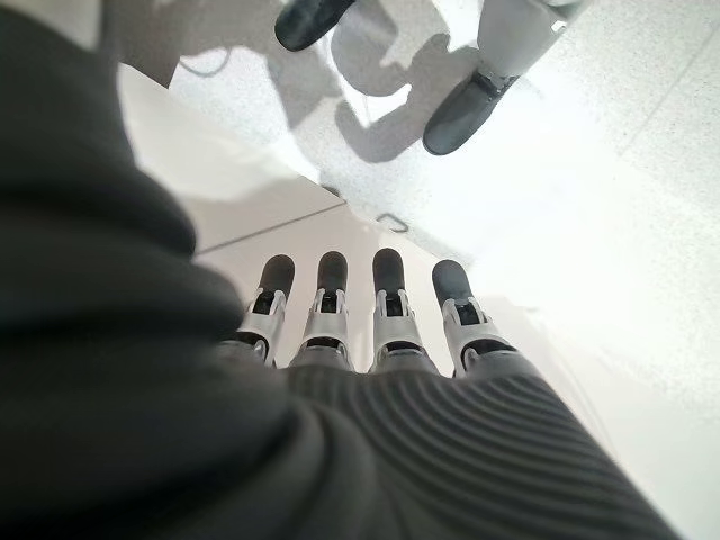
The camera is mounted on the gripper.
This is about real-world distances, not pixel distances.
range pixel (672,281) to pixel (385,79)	19.0 in
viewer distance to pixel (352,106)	19.6 in
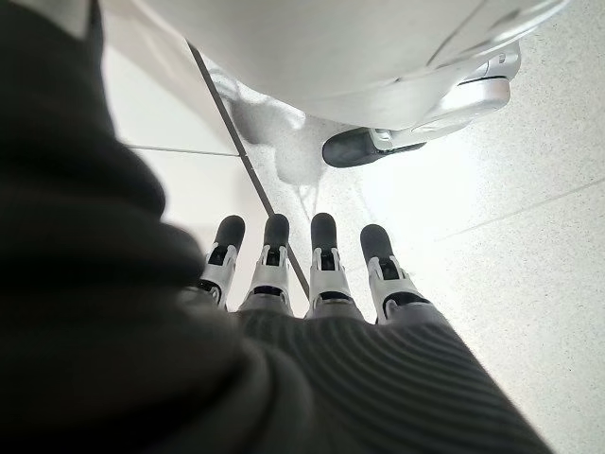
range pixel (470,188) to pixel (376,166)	5.9 in
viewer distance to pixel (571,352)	18.1 in
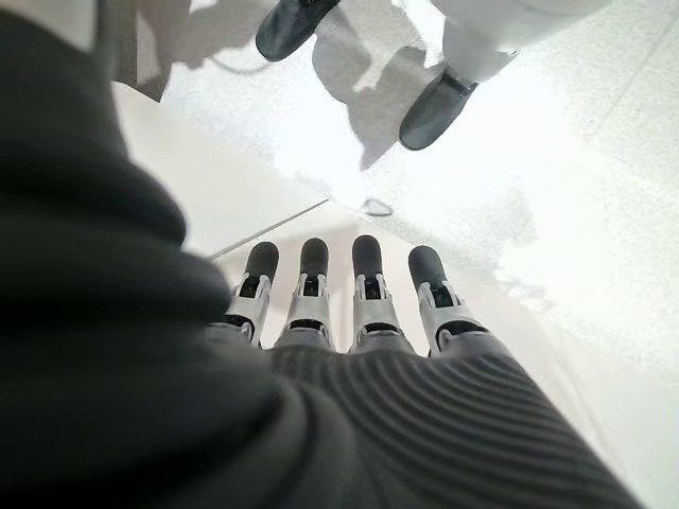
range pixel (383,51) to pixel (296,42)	5.1 in
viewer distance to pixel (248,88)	20.9 in
